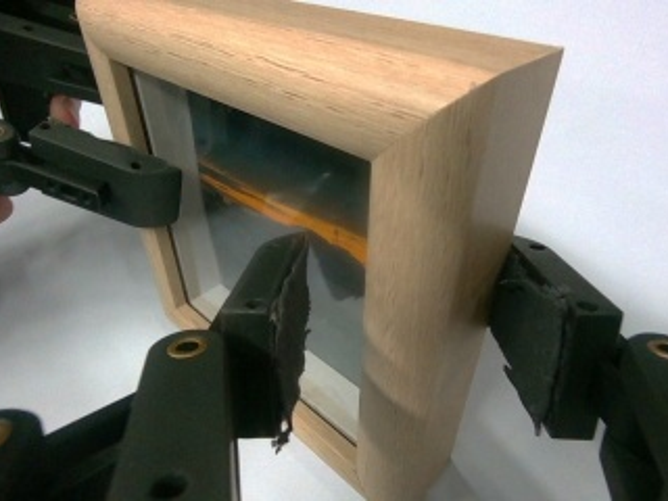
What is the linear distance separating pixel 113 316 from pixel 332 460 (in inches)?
5.23

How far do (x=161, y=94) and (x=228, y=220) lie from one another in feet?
0.137

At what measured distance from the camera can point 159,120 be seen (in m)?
0.139

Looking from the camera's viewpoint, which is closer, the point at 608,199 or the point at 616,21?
the point at 608,199

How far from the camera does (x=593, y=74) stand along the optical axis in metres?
0.220

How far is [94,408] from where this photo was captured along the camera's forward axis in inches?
7.15

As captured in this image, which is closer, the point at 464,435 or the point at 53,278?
the point at 464,435

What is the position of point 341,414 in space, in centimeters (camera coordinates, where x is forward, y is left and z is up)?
(11.5, -0.2, -4.1)

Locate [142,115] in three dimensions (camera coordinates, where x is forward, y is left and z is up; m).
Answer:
(0.137, 0.057, 0.040)

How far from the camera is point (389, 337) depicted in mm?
77

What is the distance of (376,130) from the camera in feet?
0.205

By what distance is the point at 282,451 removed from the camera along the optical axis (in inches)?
5.98

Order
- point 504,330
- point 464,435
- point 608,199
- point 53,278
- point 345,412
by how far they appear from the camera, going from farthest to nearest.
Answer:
1. point 53,278
2. point 608,199
3. point 464,435
4. point 345,412
5. point 504,330

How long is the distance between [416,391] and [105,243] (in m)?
0.209

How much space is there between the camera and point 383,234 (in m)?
0.068

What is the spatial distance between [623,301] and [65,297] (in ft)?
0.785

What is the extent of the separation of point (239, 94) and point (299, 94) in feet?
0.048

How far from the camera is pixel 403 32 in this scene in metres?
0.073

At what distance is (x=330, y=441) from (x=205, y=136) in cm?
9.4

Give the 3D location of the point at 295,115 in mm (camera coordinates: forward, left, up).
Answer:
(73, 6, 22)

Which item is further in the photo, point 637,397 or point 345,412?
point 345,412

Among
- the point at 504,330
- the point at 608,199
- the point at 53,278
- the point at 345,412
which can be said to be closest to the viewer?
the point at 504,330

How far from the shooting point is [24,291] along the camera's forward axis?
23.4 cm
